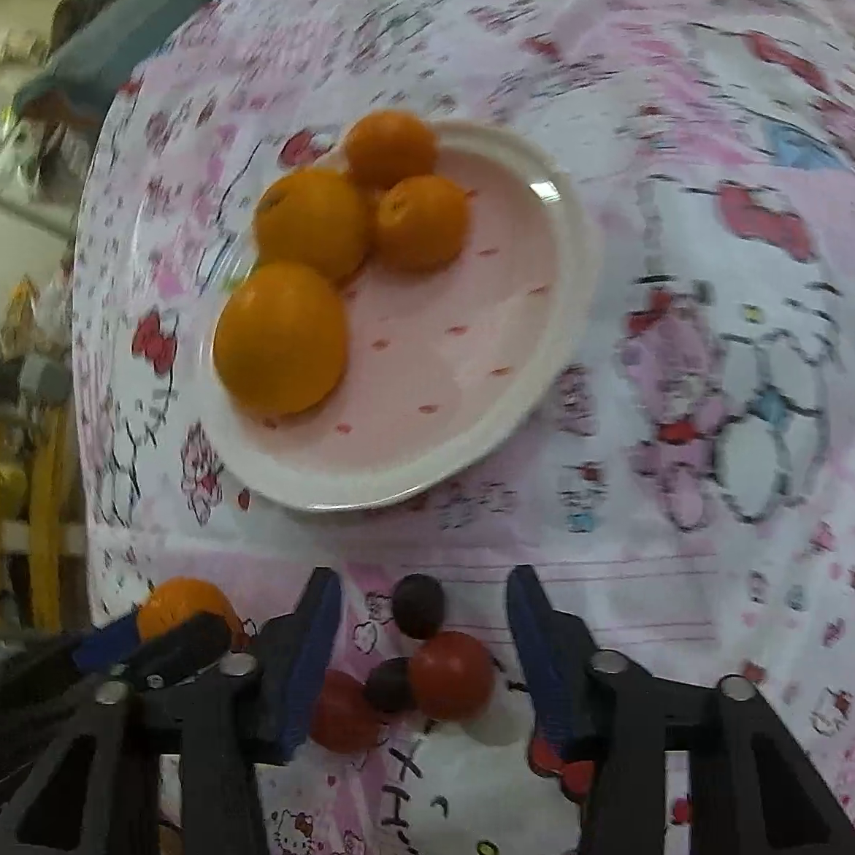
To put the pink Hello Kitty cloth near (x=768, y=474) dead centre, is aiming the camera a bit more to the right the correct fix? yes
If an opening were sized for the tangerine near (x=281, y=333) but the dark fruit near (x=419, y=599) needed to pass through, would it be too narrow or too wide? too wide
